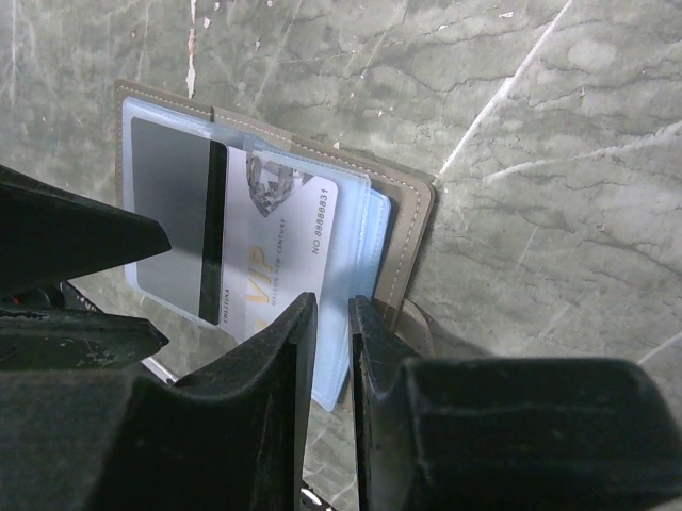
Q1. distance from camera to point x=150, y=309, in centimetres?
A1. The depth is 25.4 cm.

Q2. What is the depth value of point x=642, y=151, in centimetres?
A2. 10.0 cm from the camera.

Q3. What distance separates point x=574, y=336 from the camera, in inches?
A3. About 4.7 in from the camera.

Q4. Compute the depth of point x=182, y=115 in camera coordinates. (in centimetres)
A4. It's 18.3 cm away.

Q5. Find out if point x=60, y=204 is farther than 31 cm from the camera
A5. No

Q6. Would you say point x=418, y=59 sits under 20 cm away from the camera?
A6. Yes

